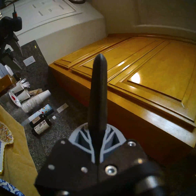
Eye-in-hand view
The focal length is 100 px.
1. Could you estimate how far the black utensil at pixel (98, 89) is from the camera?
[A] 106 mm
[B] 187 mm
A
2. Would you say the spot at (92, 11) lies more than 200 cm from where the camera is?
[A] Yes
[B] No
B
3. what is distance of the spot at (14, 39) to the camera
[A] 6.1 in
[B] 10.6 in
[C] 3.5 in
B
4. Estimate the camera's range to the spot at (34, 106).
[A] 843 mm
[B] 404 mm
A
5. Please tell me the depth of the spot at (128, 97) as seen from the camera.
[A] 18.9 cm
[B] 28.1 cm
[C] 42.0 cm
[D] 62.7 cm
C
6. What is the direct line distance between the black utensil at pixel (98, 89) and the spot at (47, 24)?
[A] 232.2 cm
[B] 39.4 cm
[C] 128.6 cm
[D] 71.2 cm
C
